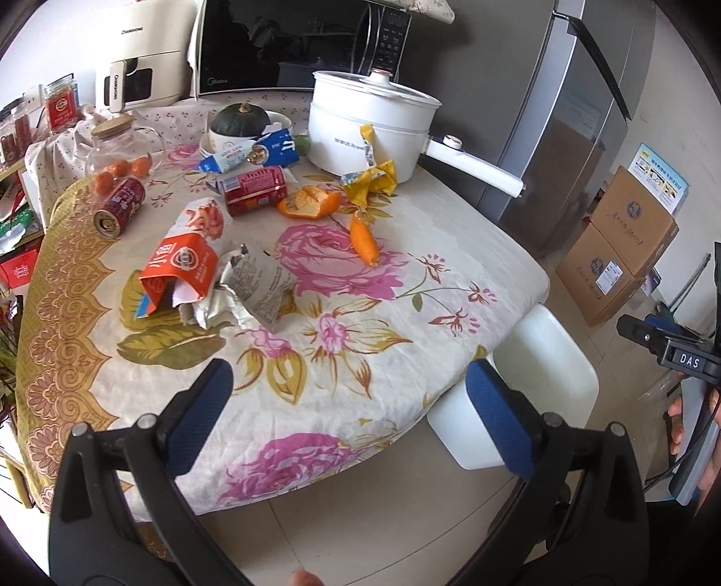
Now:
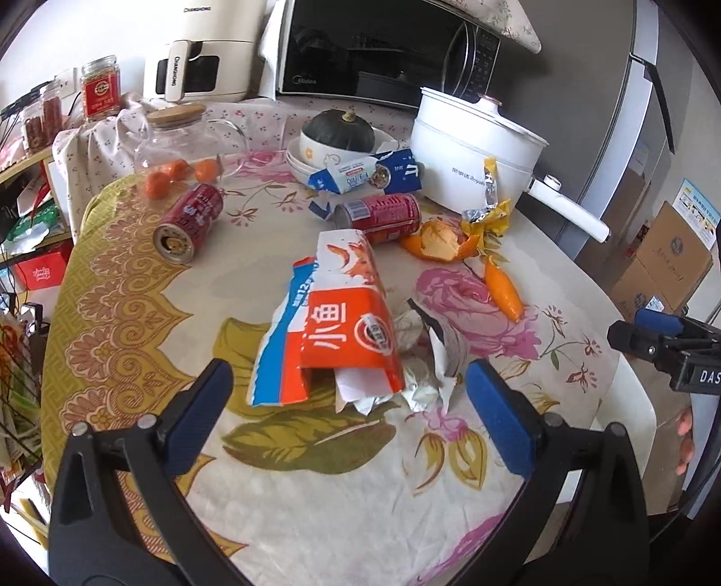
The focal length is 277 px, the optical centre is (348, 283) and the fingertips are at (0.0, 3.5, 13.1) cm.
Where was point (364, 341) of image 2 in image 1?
[174, 262]
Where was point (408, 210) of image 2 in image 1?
[274, 178]
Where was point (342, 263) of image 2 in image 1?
[188, 220]
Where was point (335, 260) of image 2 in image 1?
[186, 218]
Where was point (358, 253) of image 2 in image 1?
[201, 212]
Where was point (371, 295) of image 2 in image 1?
[195, 237]
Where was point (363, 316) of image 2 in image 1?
[181, 248]
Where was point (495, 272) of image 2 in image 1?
[355, 223]
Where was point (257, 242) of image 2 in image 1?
[167, 217]
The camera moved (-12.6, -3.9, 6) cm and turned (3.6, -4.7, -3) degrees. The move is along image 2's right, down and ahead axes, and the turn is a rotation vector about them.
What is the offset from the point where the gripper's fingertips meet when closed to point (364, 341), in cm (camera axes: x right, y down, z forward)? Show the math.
In image 1: (174, 262)
Lens distortion: too large to triangulate
Depth by eye ≈ 13.3 cm
Right of the camera = (x − centre x) × depth / focal length = (364 − 348) × 13.3 / 277 = 0.8 cm
Down from the camera = (y − centre y) × depth / focal length = (341 − 283) × 13.3 / 277 = 2.8 cm
From the fingertips = (right, down, depth) − fingertips = (0.8, 2.8, 13.3) − (0.0, 3.5, 13.1) = (0.8, -0.7, 0.2) cm
Between the fingers? yes
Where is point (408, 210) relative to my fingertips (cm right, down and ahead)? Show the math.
In image 1: (274, 178)
Lens distortion: too large to triangulate
Depth by eye ≈ 28.5 cm
Right of the camera ≈ 6.5 cm
Down from the camera ≈ -7.8 cm
From the fingertips = (right, down, depth) − fingertips = (6.5, -7.8, 28.5) − (0.0, 3.5, 13.1) = (6.5, -11.3, 15.4) cm
Between the fingers? no
